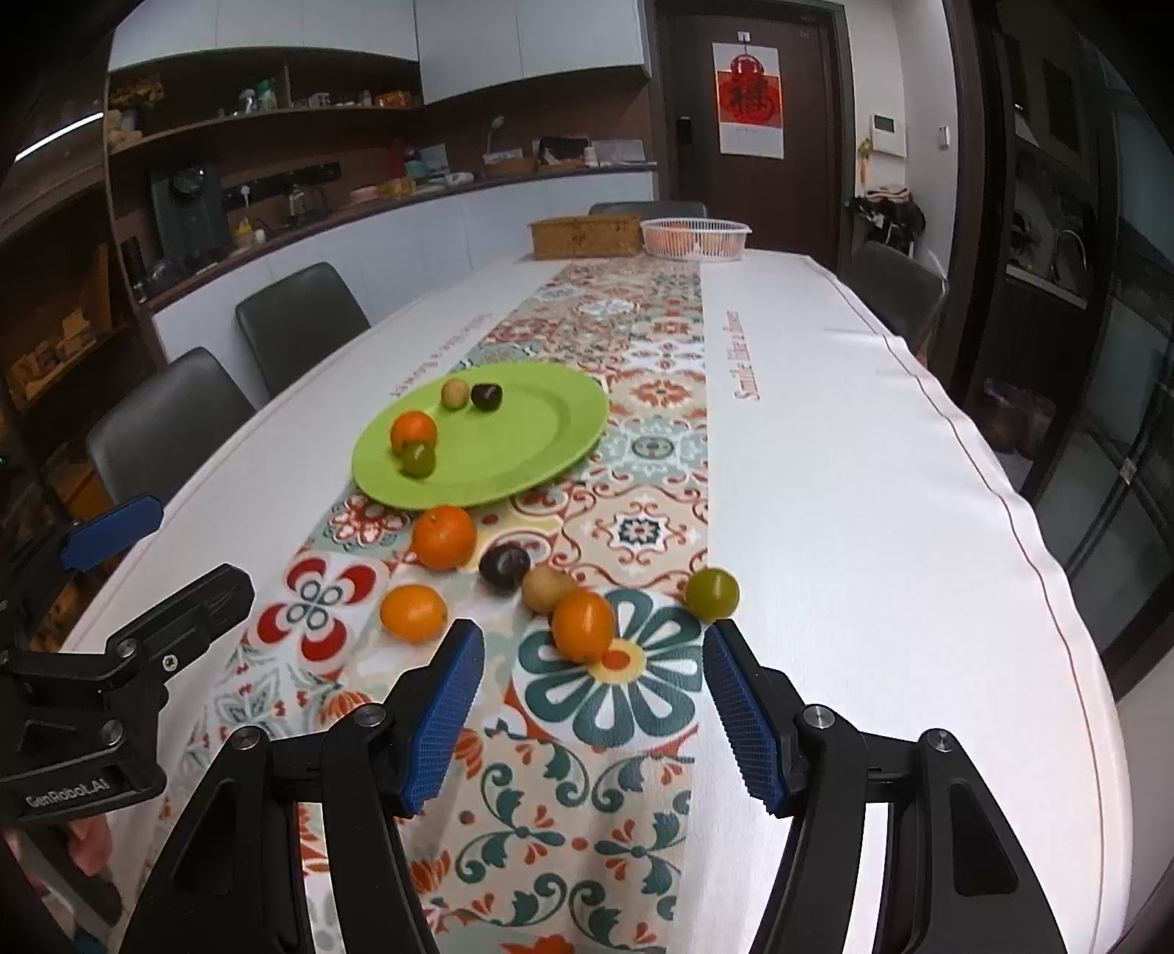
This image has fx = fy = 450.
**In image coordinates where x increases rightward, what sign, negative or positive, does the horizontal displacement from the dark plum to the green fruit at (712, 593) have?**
positive

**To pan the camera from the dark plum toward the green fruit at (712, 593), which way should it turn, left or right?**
right

